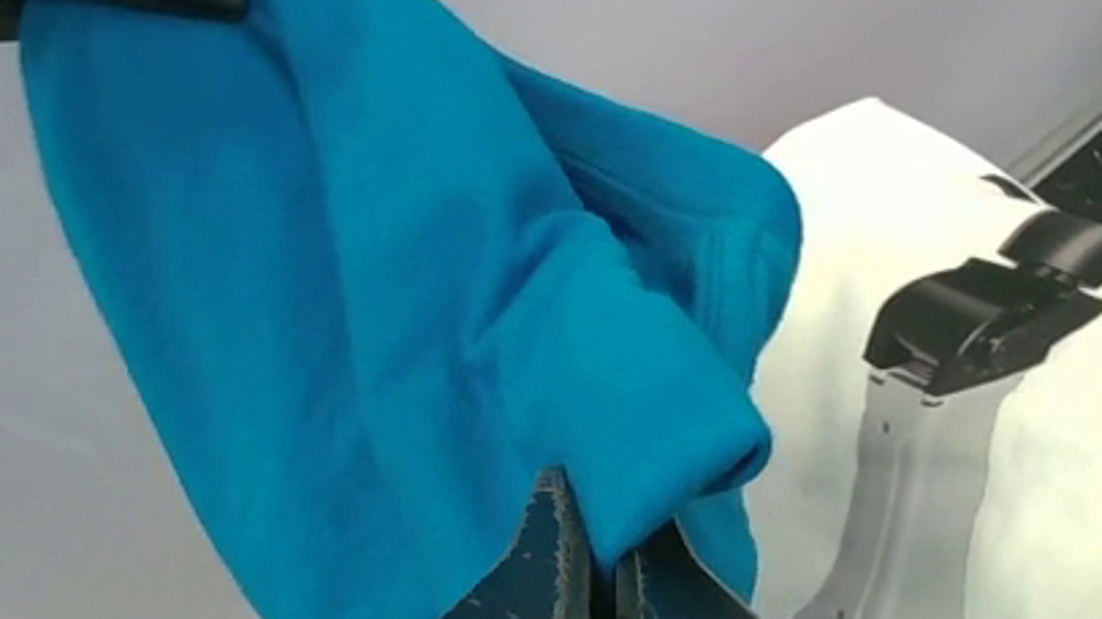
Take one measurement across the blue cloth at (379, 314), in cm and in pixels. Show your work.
Real size ≈ 10.8 cm
Endpoints: (231, 571), (522, 68)
Size in pixels = sqrt((522 - 231)^2 + (571 - 68)^2) = 581 px
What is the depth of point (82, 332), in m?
0.35
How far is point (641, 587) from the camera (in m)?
0.10
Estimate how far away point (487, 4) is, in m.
0.38
